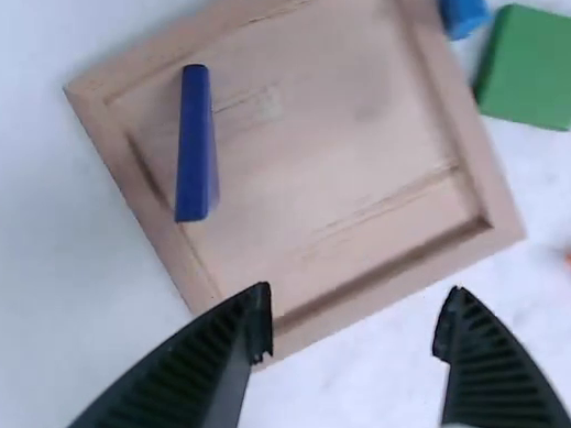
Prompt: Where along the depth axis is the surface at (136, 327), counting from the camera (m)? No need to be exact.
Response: Looks like 0.19 m.

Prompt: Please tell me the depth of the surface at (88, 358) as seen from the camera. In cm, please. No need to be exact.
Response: Its depth is about 19 cm.

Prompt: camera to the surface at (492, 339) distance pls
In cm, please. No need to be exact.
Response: The camera is 10 cm from the surface at (492, 339).

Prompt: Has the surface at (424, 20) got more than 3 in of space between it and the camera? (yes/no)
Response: yes

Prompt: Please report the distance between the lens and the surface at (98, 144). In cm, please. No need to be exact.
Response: That's 17 cm.

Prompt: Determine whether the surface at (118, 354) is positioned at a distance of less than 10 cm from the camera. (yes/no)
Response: no

